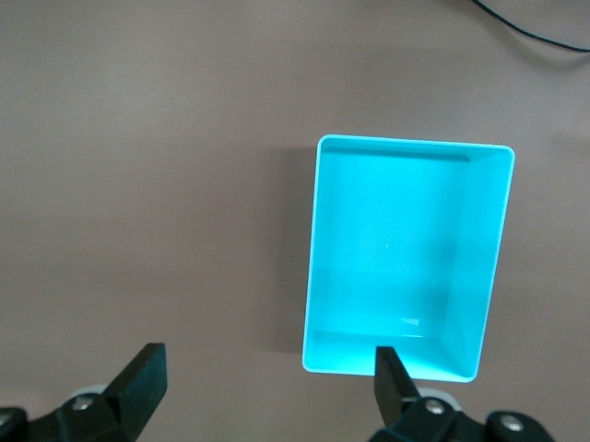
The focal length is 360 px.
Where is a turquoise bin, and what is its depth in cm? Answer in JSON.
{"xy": [408, 211], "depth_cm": 54.8}
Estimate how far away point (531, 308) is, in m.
0.570
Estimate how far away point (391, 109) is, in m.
0.521
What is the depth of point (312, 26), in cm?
50.3
